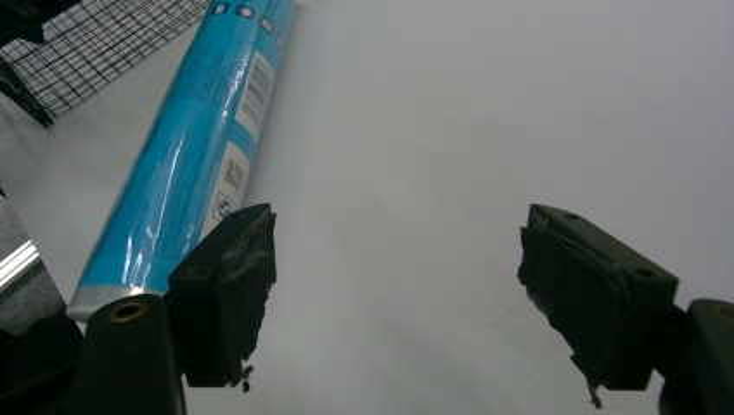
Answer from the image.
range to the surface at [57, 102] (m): 0.330
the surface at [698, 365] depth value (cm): 5.8
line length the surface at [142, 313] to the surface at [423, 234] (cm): 16.2
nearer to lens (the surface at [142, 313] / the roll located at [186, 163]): surface at [142, 313]
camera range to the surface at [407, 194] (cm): 22.4
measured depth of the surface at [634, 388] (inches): 2.8
